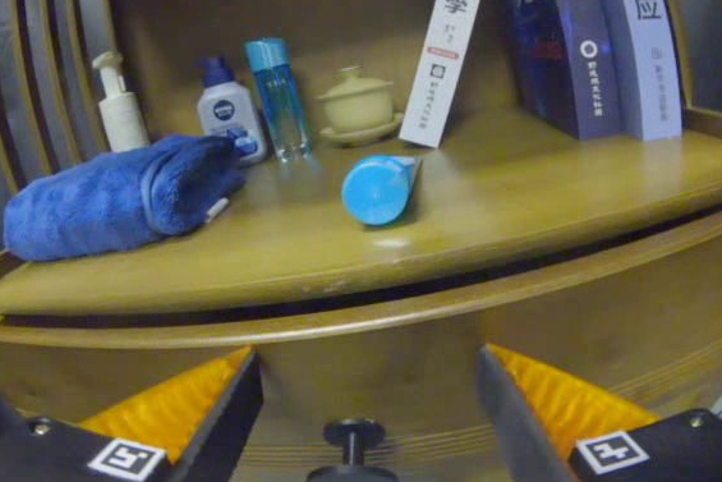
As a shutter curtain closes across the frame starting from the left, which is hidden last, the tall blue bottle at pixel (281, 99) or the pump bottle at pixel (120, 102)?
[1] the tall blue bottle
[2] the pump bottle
1
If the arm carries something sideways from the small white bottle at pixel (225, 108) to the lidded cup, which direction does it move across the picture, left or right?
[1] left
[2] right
2
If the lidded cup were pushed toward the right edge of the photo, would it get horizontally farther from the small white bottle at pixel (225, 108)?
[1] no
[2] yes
2
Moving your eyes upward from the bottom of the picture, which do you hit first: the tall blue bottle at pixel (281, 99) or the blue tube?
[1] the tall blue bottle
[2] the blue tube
2
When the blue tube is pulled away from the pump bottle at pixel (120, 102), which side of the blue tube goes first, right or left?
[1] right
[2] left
1
